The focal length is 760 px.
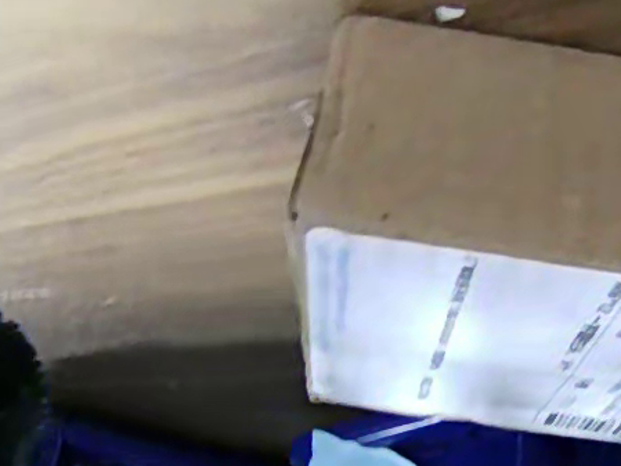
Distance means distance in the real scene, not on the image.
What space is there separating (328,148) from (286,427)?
9.98 inches

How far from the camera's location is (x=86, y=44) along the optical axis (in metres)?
0.161

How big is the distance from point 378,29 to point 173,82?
0.050 meters

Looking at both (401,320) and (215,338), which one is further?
(215,338)

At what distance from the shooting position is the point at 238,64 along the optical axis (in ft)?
0.508

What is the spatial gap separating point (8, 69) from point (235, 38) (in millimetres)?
54

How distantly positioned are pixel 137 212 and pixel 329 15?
0.308 feet

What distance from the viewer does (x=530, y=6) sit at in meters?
0.126

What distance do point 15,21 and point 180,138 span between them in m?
0.038

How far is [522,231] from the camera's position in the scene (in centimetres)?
10.9

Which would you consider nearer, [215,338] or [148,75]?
[148,75]

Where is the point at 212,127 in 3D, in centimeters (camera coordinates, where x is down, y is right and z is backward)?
(-2.2, -2.0, -17.4)

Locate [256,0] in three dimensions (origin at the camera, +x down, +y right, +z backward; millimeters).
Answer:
(-39, -8, -141)

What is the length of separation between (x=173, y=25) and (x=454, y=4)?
5.2 cm

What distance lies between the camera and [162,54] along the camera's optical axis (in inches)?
6.22

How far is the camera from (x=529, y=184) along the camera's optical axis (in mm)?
114

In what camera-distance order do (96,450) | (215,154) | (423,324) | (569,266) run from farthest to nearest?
(96,450), (215,154), (423,324), (569,266)

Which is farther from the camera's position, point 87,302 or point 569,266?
point 87,302

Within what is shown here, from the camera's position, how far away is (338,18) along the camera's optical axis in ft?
0.456

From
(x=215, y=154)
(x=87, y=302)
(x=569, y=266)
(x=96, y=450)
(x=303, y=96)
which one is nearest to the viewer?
(x=569, y=266)

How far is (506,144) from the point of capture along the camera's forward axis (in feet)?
0.387

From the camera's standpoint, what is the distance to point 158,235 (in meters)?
0.222

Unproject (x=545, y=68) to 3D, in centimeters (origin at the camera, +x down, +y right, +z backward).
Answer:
(-2.7, 3.9, -12.6)
